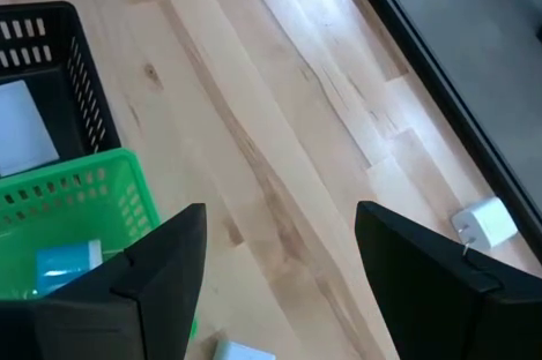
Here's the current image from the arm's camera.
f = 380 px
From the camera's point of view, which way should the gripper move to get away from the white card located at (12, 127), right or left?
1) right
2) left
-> 1
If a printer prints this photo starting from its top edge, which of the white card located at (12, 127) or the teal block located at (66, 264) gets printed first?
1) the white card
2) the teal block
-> 1
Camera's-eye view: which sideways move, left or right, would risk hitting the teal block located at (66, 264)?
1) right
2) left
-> 2
